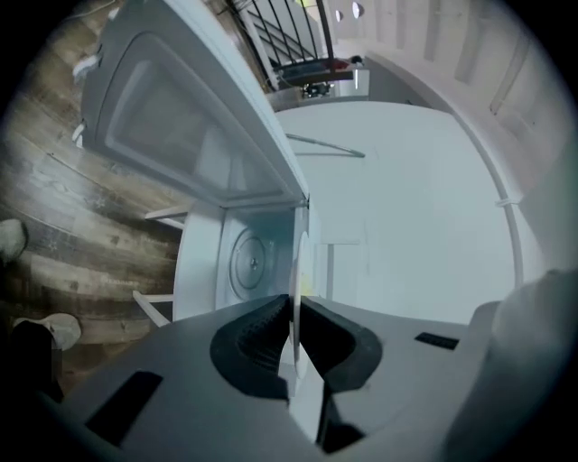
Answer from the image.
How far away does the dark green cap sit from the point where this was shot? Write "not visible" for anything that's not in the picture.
not visible
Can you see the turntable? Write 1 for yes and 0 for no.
1
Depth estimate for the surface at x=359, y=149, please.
The camera is 71.8 cm from the surface at x=359, y=149.
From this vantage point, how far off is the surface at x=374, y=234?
Its depth is about 57.0 cm.
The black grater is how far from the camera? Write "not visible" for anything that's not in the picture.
not visible
